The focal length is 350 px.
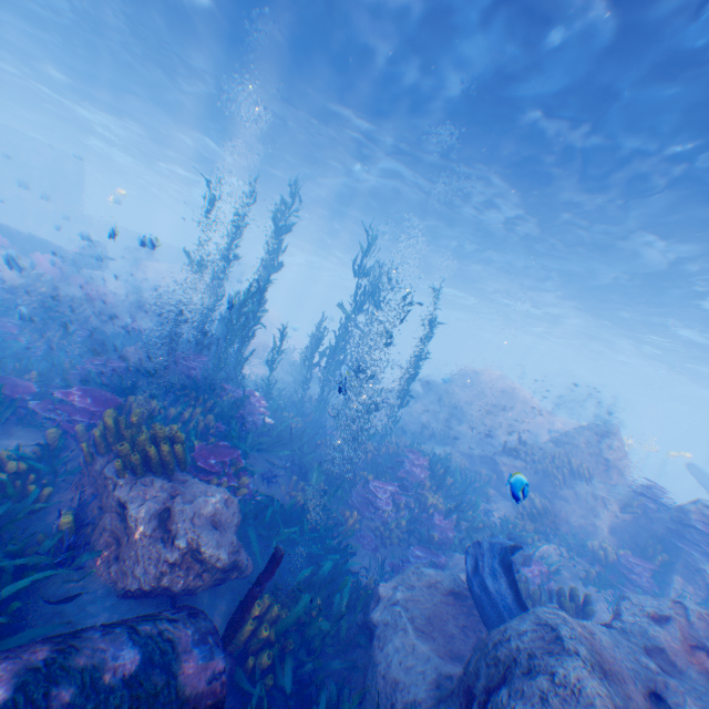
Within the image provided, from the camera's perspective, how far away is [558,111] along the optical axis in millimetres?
10500

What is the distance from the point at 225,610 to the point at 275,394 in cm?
899

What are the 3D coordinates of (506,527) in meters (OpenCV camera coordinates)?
(4.82, 5.48, 11.21)

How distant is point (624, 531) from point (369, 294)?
11.5m

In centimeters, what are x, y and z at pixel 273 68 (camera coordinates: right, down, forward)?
(-306, -1078, 1334)

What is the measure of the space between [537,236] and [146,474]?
20.1 m

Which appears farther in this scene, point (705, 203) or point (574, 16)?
point (705, 203)

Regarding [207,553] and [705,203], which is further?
[705,203]

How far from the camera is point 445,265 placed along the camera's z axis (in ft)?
97.4

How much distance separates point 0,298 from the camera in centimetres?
1162

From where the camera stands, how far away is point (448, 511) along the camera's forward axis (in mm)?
10102

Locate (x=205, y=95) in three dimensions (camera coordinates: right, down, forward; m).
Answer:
(-7.21, -12.52, 17.16)

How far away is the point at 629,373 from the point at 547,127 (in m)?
47.3

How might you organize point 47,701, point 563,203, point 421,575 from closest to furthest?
1. point 47,701
2. point 421,575
3. point 563,203

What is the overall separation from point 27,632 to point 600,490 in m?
13.7

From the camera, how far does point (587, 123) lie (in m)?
10.5

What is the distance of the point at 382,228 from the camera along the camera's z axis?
87.1 ft

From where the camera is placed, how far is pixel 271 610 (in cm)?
520

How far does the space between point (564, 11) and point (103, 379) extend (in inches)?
561

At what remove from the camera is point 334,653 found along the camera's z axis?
561 centimetres

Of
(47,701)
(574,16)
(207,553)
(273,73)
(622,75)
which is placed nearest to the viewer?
(47,701)

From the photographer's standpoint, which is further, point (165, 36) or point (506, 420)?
point (506, 420)

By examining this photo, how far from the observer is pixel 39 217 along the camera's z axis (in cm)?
3119
